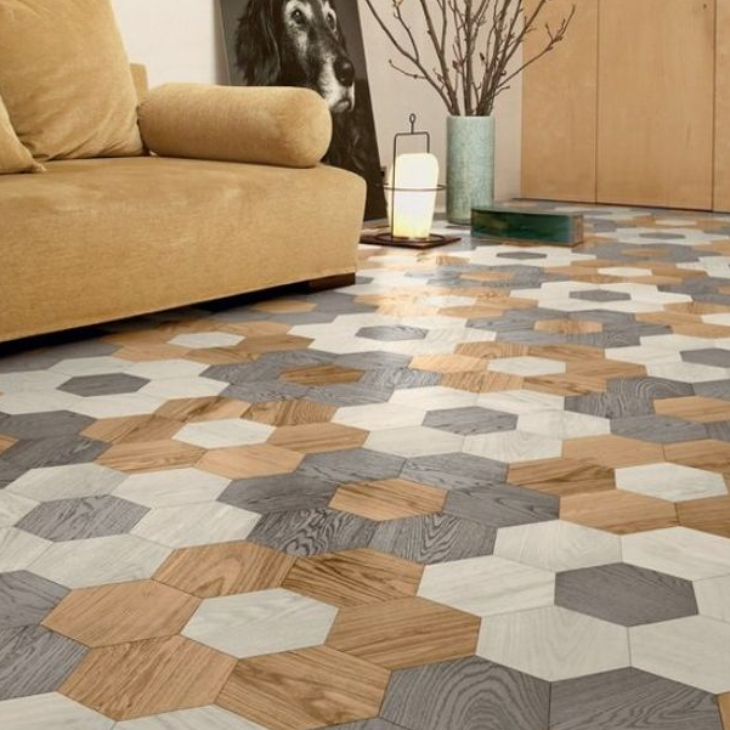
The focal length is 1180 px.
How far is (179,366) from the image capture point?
266 centimetres

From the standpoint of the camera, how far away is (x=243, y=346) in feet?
9.35

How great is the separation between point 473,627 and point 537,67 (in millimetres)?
4919

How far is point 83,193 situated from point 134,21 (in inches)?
64.6

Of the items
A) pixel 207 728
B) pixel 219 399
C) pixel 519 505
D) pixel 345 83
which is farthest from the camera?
pixel 345 83

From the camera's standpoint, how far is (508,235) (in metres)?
4.51

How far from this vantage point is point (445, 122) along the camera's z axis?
5.70 metres

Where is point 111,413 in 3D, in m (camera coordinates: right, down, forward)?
(-0.49, 0.09, 2.28)

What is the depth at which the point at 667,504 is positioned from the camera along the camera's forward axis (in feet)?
5.76

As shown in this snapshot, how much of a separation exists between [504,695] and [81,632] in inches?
19.5

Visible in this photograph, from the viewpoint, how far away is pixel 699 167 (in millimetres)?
5462

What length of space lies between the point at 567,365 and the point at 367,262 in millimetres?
1569

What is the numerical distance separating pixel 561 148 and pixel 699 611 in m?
4.74

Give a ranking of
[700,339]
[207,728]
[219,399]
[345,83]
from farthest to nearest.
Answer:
[345,83] → [700,339] → [219,399] → [207,728]

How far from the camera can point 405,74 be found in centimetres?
535

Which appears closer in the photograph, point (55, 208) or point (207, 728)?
point (207, 728)

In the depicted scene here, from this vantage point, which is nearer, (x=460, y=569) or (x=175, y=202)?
(x=460, y=569)

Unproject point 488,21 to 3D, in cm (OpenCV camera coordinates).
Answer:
(60, -167, 571)

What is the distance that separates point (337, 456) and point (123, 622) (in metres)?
0.66

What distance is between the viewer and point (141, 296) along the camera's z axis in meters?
2.94

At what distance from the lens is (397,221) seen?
441cm

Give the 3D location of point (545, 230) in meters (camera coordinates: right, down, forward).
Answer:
(0.68, -0.51, 4.42)

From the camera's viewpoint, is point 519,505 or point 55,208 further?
point 55,208
